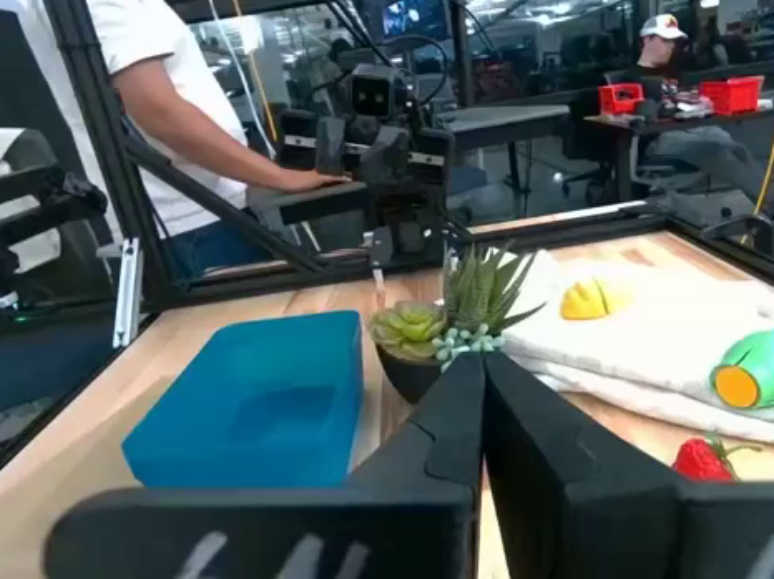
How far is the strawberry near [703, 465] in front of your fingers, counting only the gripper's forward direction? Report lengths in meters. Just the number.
0.15

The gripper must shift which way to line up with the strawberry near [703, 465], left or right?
right

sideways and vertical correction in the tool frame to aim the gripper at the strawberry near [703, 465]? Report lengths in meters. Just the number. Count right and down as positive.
(0.14, 0.15)

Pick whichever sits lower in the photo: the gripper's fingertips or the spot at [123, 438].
the spot at [123, 438]

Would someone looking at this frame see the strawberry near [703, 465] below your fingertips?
yes

